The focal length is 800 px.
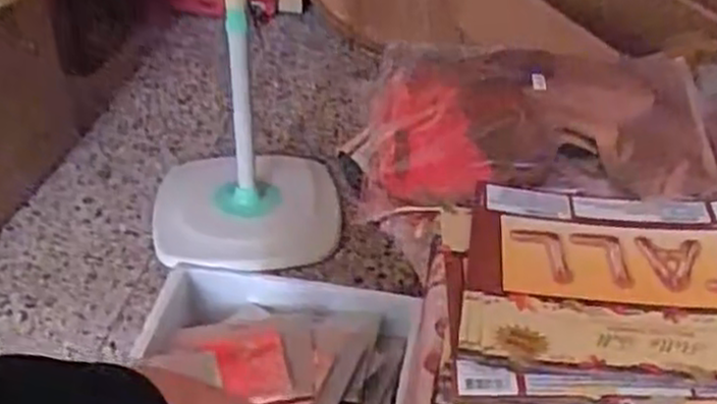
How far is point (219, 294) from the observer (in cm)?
113.0

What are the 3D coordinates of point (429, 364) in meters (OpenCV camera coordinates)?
(0.041, 0.096, 0.464)

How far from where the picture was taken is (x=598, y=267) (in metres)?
0.48

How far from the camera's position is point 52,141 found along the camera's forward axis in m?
1.57

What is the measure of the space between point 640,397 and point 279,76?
166.7cm

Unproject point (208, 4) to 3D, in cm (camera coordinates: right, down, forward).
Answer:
(-36.4, -48.2, 203.2)

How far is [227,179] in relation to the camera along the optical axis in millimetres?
1609

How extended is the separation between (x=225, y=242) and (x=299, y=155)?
33.3 centimetres

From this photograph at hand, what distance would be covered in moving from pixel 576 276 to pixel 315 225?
1066 millimetres

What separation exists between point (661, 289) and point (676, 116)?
0.20 meters

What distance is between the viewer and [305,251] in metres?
1.49

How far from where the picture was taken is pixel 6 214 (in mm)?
1541

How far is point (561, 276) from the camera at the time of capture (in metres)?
0.48

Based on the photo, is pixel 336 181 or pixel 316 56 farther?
pixel 316 56

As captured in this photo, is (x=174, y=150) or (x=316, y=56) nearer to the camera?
(x=174, y=150)

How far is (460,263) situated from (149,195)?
1194 millimetres

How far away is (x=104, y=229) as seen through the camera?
153.2 centimetres

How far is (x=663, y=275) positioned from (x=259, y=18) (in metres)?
1.61

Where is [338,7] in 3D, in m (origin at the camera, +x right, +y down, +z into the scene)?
(-0.049, -0.499, 2.106)

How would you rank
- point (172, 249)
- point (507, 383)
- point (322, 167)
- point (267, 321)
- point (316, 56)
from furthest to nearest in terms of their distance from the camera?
point (316, 56) → point (322, 167) → point (172, 249) → point (267, 321) → point (507, 383)

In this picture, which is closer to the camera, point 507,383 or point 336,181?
point 507,383

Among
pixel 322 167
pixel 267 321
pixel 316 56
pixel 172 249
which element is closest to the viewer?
pixel 267 321

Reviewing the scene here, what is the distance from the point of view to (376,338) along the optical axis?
1054 mm
